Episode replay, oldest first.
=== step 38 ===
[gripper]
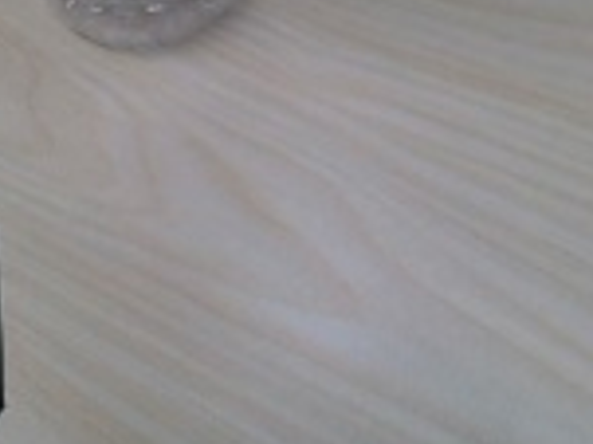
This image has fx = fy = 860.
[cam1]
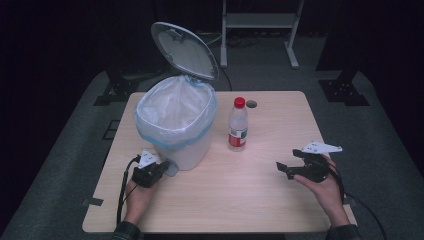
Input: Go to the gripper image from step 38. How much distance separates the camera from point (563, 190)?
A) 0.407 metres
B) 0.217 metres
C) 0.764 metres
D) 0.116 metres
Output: B
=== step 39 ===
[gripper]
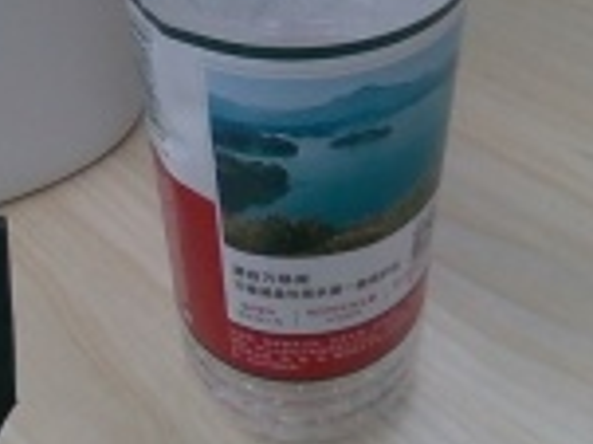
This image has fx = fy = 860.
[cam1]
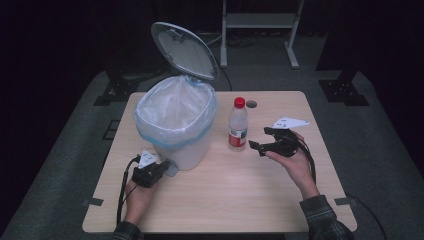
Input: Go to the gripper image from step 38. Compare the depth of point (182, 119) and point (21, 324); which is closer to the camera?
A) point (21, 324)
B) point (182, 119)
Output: A
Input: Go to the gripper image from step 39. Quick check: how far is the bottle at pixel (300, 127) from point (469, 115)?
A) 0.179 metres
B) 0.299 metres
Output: A
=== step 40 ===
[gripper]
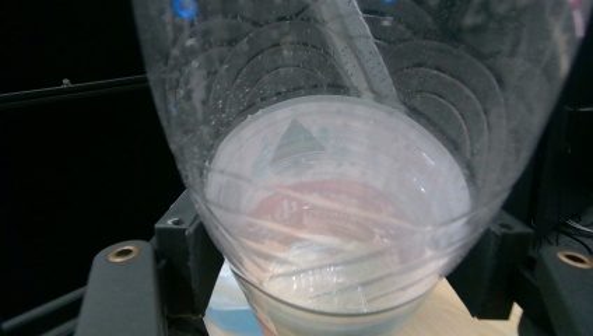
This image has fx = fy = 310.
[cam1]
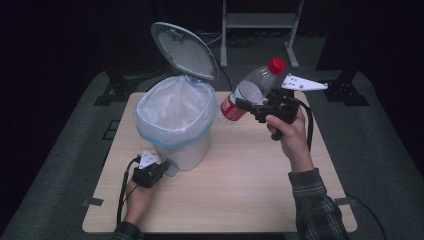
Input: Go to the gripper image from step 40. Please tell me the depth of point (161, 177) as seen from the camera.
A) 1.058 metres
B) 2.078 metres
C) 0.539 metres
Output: A
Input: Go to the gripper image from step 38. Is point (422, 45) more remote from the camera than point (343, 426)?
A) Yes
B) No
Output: A
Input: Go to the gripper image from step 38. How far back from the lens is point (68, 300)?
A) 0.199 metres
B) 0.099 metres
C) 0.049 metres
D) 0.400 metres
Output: A
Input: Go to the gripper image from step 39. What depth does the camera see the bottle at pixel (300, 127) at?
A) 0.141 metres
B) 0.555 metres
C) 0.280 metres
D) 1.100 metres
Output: A
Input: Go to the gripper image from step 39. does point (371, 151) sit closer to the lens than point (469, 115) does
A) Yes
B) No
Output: A
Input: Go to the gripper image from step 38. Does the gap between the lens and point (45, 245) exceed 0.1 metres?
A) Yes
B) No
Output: A
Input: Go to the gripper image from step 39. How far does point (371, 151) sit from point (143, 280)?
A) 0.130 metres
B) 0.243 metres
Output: A
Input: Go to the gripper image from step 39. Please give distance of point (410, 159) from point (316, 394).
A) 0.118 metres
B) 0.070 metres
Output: B
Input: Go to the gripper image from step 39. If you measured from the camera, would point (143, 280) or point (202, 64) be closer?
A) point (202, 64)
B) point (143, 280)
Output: A
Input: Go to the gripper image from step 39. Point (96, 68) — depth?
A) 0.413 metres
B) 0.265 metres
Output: B
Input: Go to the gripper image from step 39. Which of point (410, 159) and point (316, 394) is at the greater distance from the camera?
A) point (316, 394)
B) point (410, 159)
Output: A
